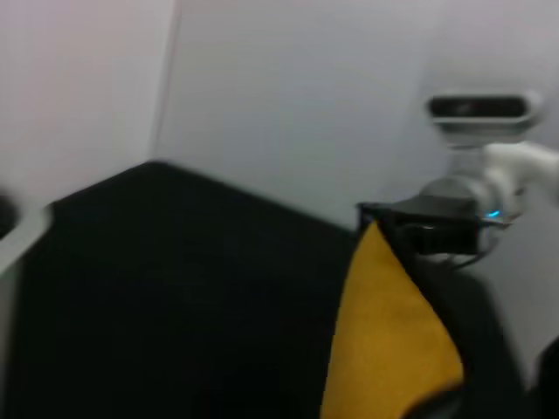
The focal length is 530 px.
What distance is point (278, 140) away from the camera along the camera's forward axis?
825mm

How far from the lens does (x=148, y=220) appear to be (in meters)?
0.65

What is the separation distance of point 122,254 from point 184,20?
392mm

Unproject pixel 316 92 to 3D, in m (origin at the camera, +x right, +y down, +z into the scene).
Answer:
(0.064, -0.178, 0.796)

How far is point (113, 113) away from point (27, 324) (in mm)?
363

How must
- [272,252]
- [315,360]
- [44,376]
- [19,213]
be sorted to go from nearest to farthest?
[19,213], [44,376], [315,360], [272,252]

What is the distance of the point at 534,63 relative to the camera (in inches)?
30.64

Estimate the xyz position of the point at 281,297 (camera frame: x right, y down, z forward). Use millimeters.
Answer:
(9, 92, 575)

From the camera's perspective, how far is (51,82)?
56.7 centimetres

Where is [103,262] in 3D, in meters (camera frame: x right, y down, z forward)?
(-0.170, 0.051, 0.536)

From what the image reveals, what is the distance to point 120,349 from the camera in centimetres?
42.7

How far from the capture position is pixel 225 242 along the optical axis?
659 millimetres

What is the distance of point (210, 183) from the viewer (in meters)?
0.84

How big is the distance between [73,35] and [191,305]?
0.32m

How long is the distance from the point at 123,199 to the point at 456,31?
1.702 feet

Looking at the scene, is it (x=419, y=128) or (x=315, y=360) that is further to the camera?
(x=419, y=128)

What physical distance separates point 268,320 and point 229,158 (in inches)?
14.86

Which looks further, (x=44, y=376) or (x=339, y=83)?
(x=339, y=83)

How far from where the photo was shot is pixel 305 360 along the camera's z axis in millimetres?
485

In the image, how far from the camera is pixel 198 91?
2.662ft

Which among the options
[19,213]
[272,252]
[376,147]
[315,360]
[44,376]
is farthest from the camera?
[376,147]

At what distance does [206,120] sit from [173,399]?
51.4 centimetres

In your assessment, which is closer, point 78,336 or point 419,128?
point 78,336
